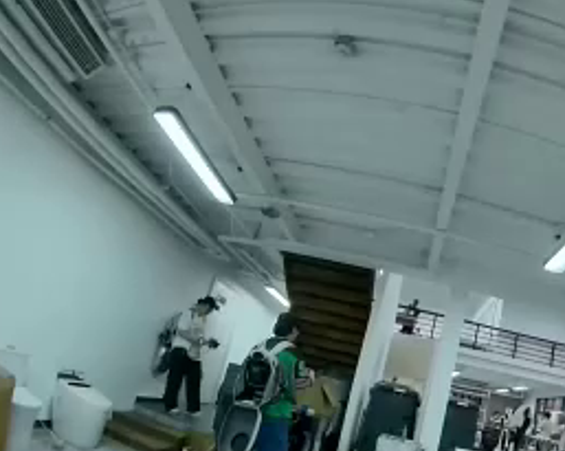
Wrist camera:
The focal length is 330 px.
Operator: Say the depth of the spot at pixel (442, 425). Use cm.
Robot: ~280.7 cm
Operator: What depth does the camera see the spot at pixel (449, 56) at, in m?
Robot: ~1.654 m
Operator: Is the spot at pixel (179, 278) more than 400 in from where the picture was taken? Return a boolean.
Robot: false
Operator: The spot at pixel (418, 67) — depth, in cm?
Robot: ~181.4 cm
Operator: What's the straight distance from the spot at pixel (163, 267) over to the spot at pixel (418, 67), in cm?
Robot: ~395.9 cm
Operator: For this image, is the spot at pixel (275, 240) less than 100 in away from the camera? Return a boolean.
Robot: false
